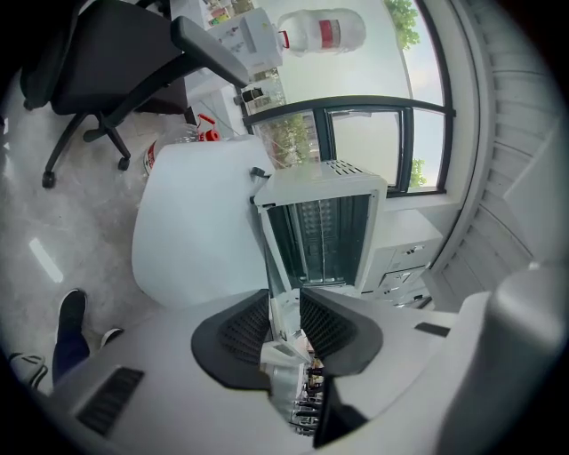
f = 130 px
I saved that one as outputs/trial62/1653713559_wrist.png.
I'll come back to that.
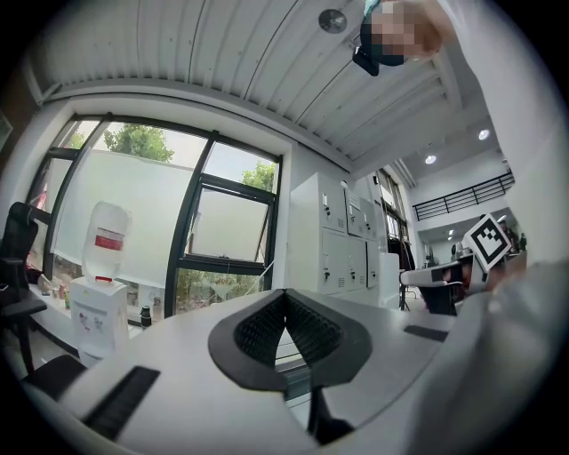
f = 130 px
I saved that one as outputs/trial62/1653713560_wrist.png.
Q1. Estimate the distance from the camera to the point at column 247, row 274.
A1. approx. 127 cm

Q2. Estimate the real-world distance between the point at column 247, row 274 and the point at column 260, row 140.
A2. approx. 165 cm

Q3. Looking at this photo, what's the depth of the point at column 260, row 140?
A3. approx. 160 cm

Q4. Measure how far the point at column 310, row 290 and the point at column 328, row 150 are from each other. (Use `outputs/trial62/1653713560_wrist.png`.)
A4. approx. 195 cm

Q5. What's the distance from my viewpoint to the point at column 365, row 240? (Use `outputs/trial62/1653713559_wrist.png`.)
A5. approx. 29 cm

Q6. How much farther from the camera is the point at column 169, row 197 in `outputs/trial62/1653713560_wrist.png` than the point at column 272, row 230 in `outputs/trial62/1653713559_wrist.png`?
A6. 80 cm

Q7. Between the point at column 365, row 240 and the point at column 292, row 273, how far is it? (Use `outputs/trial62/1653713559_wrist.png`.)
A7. approx. 28 cm

